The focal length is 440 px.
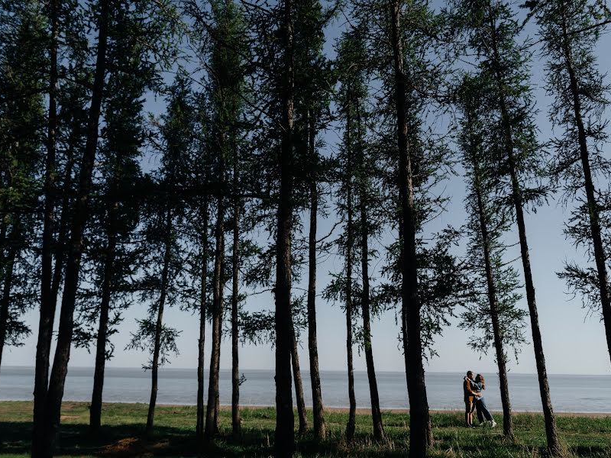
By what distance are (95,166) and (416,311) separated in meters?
8.12

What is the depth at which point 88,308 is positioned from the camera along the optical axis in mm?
19364

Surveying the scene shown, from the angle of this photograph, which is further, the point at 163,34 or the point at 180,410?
the point at 180,410

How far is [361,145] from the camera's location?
10454mm

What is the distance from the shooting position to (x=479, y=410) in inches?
866

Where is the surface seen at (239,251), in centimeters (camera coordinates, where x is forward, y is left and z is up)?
(1819, 271, -93)

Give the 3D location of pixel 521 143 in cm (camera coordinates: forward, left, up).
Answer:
(1352, -674, 266)

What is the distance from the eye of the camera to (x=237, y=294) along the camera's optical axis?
718 inches

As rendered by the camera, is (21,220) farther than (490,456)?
Yes

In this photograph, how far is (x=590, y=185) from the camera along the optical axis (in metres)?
14.4

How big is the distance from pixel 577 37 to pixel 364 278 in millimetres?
10588

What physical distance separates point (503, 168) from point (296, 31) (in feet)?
28.6

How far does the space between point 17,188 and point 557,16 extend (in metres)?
18.4

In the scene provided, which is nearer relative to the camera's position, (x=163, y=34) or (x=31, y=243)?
(x=163, y=34)

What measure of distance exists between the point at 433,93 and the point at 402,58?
1.56m

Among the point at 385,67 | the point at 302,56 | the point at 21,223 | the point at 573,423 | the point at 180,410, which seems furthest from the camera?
the point at 180,410

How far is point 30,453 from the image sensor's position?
13.7 metres

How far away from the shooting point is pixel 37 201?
1165cm

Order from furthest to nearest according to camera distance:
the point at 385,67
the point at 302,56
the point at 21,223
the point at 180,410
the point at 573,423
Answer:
the point at 180,410, the point at 573,423, the point at 21,223, the point at 385,67, the point at 302,56

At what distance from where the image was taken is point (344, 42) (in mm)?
15144

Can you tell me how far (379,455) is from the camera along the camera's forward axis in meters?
11.8

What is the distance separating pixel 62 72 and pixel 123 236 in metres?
3.83

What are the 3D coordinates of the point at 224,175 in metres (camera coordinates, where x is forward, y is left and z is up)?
(9.05, 1.64, 1.09)
